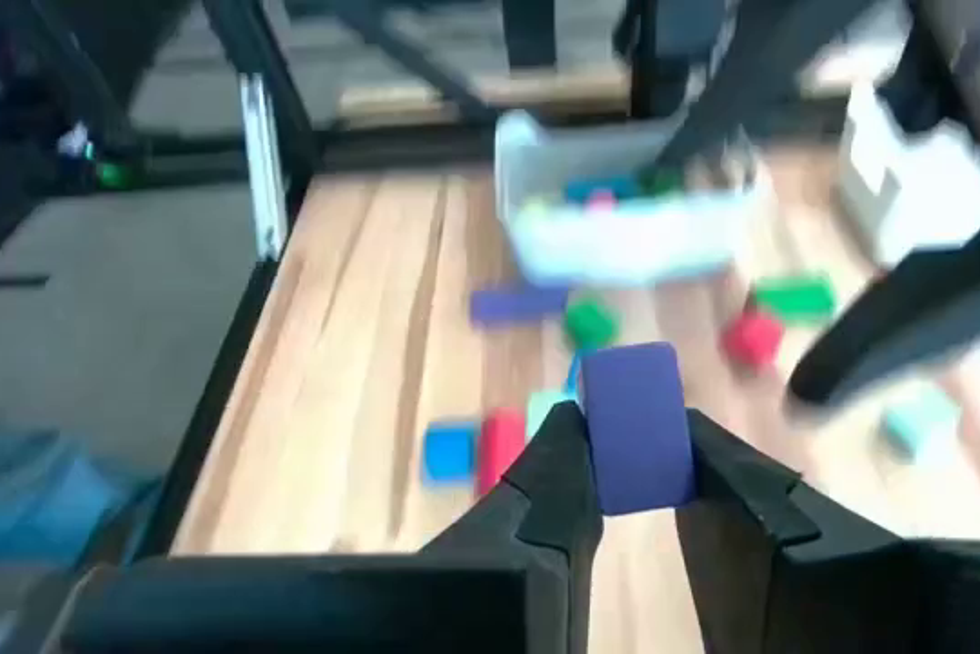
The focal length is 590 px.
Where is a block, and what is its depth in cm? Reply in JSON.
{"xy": [636, 422], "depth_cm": 8.9}
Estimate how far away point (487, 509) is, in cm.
6.8
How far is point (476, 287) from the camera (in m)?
0.485
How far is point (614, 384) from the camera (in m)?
0.090
